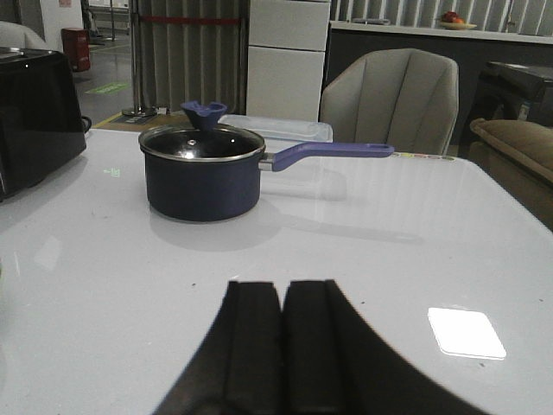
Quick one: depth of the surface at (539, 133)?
Roughly 54.4 inches.
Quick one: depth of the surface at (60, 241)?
Roughly 19.7 inches.
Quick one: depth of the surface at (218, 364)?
Roughly 3.2 inches.
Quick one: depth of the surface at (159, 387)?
Roughly 12.6 inches.
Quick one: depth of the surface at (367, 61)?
Roughly 61.9 inches.
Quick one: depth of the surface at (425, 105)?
Roughly 58.1 inches.
